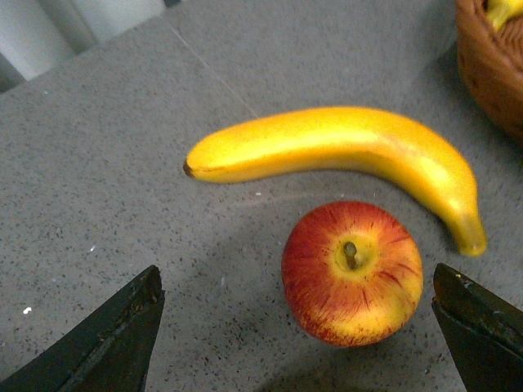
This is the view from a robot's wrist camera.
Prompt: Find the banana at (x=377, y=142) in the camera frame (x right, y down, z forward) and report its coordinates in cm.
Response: (7.1, -3.6, 20.0)

